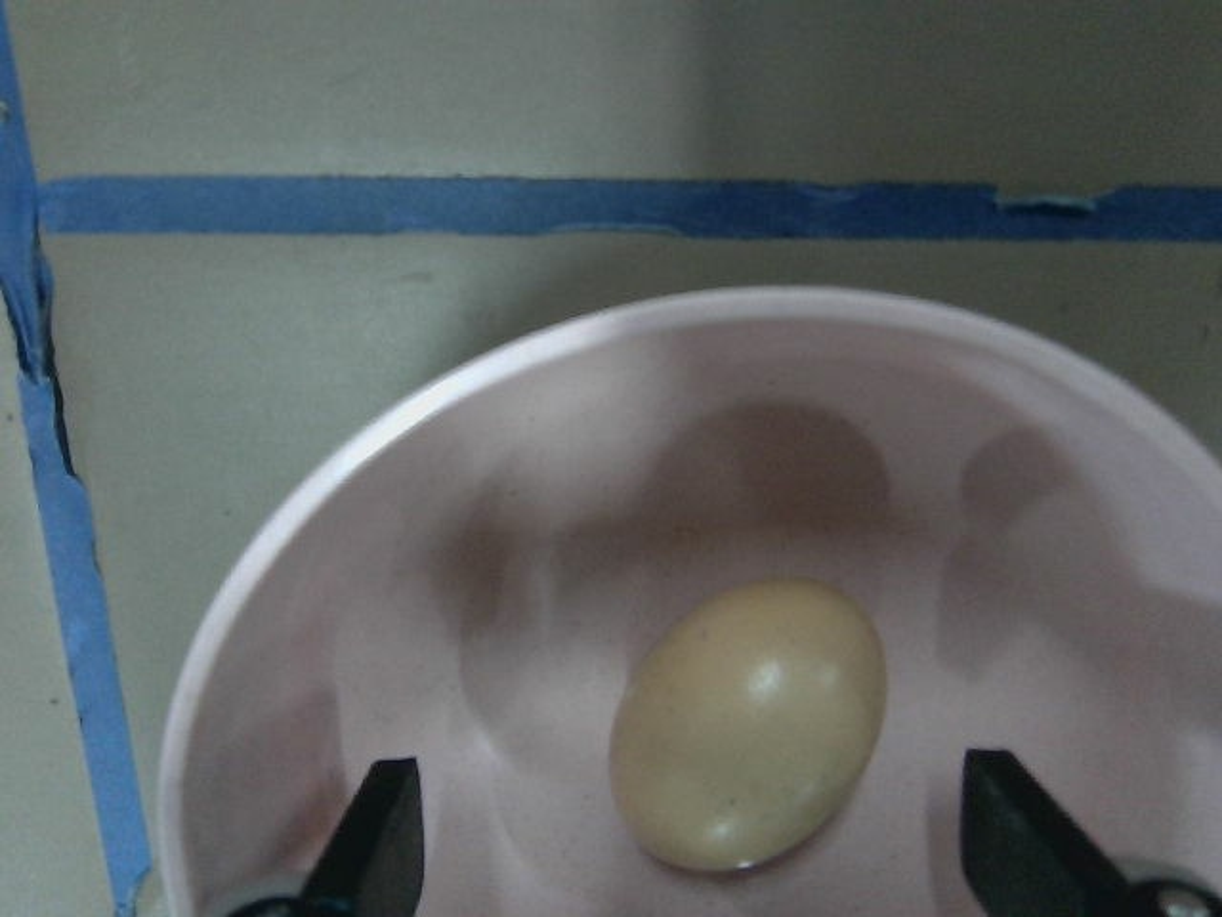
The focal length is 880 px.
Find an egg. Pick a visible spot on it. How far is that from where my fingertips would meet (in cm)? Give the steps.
Where the fingertips would meet: pixel (684, 778), depth: about 16.0 cm
Egg: pixel (749, 717), depth: about 14.7 cm
Ahead = object depth - fingertip depth = 14.7 - 16.0 = -1.3 cm
Right of the fingertips: about 1.0 cm
Down from the fingertips: about -1.5 cm
Distance = sqrt(ahead^2 + right^2 + down^2) = sqrt((-1.3)^2 + 1.0^2 + (-1.5)^2) = 2.2 cm
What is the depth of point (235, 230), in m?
0.154
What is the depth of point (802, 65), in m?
0.150
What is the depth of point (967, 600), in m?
0.163
